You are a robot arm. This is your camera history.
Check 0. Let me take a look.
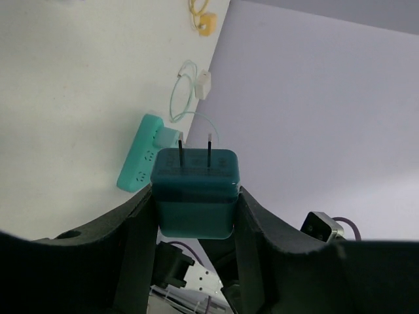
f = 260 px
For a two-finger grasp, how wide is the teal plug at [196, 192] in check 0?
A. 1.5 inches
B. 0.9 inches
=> A
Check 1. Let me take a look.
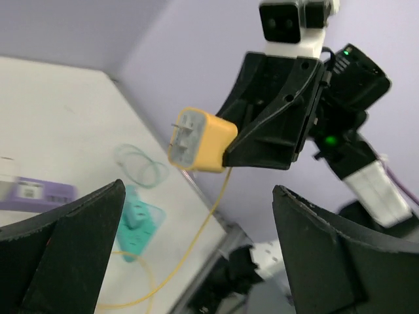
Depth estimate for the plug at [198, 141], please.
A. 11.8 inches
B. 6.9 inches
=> B
